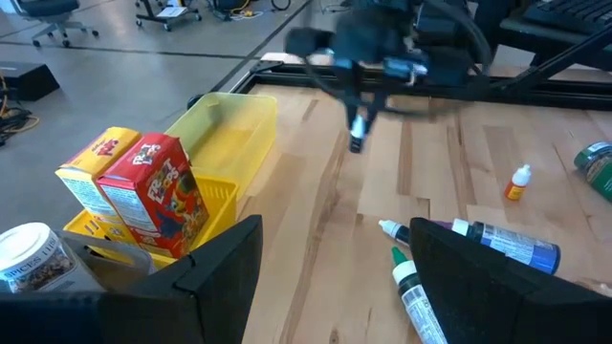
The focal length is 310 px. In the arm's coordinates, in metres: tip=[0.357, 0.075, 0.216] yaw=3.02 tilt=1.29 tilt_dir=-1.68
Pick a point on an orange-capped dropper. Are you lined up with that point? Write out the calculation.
Orange-capped dropper: pixel (518, 182)
Spot straight below the gripper: below the picture
Offset right in the picture ≈ 0.236 m
Offset up in the picture ≈ 0.219 m
Picture right, in the arm's axes = (cos(yaw), sin(yaw)) = (cos(3.02), sin(3.02)) = (-0.993, 0.121)
Picture up, in the arm's axes = (-sin(yaw), cos(yaw)) = (-0.121, -0.993)
Move = offset right × picture right + offset up × picture up = 0.236 × (-0.993, 0.121) + 0.219 × (-0.121, -0.993) = (-0.261, -0.189) m
New position = tip + move = (0.357, 0.075) + (-0.261, -0.189) = (0.096, -0.114) m
Length of the move = √((-0.261)² + (-0.189)²) = 0.322 m
Lined up (within 0.02 m)? 0.322 ≥ 0.02, so no
